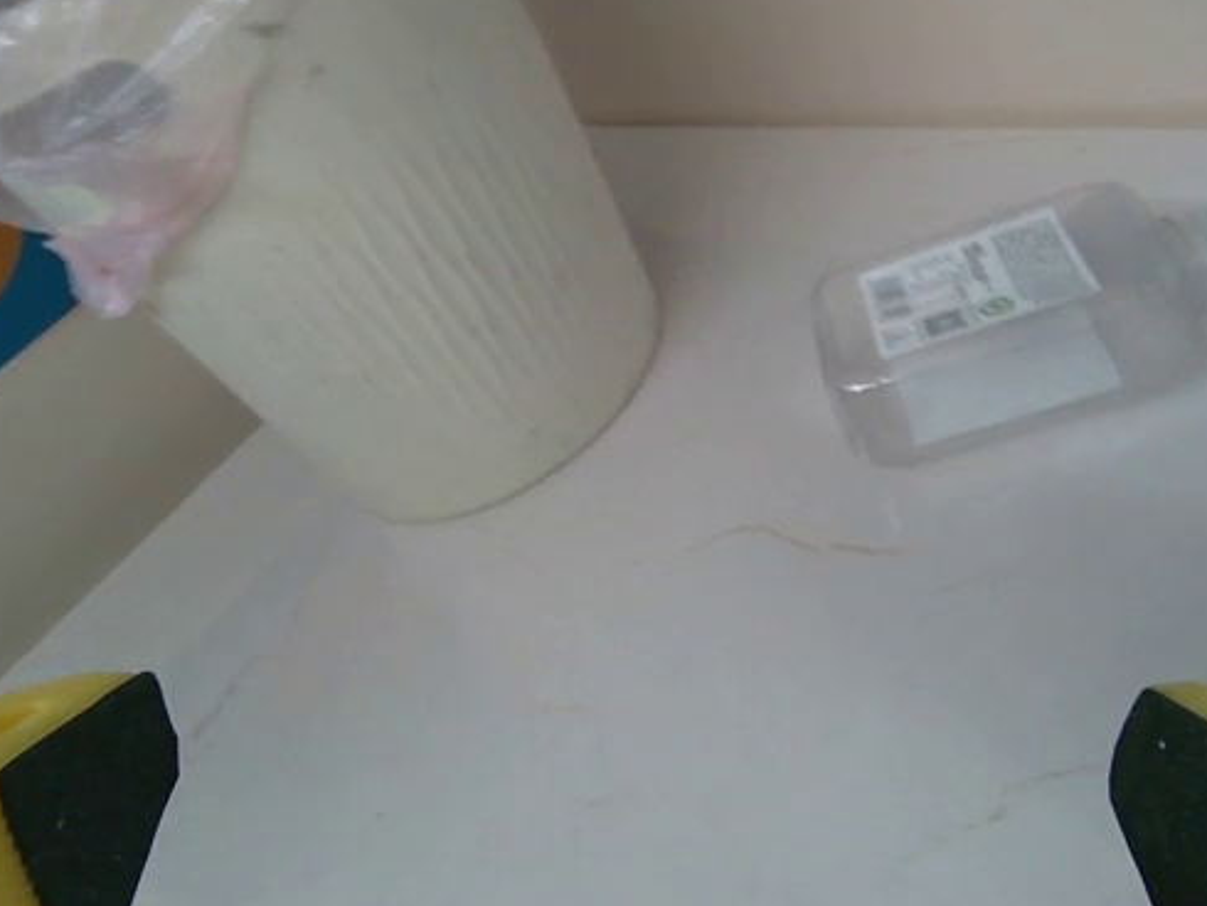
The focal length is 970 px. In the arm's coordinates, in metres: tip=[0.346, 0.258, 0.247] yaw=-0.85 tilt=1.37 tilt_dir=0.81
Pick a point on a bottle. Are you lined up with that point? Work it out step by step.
Bottle: pixel (1062, 306)
Spot straight below the gripper: below the picture
Gap right in the picture ≈ 0.095 m
Gap up in the picture ≈ 0.246 m
Picture right, in the arm's axes = (cos(yaw), sin(yaw)) = (cos(-0.85), sin(-0.85)) = (0.660, -0.751)
Picture up, in the arm's axes = (-sin(yaw), cos(yaw)) = (0.751, 0.660)
Move = gap right × picture right + gap up × picture up = 0.095 × (0.660, -0.751) + 0.246 × (0.751, 0.660) = (0.247, 0.091) m
Target = tip + move = (0.346, 0.258) + (0.247, 0.091) = (0.593, 0.349) m
Length of the move = √(0.247² + 0.091²) = 0.263 m
Lined up (within 0.02 m)? 0.263 ≥ 0.02, so no
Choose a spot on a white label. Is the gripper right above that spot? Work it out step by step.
White label: pixel (1013, 269)
Spot straight below the gripper: below the picture
Gap right in the picture ≈ 0.085 m
Gap up in the picture ≈ 0.278 m
Picture right, in the arm's axes = (cos(yaw), sin(yaw)) = (cos(-0.85), sin(-0.85)) = (0.660, -0.751)
Picture up, in the arm's axes = (-sin(yaw), cos(yaw)) = (0.751, 0.660)
Move = gap right × picture right + gap up × picture up = 0.085 × (0.660, -0.751) + 0.278 × (0.751, 0.660) = (0.265, 0.120) m
Target = tip + move = (0.346, 0.258) + (0.265, 0.120) = (0.611, 0.378) m
Length of the move = √(0.265² + 0.120²) = 0.291 m
Lined up (within 0.02 m)? 0.291 ≥ 0.02, so no
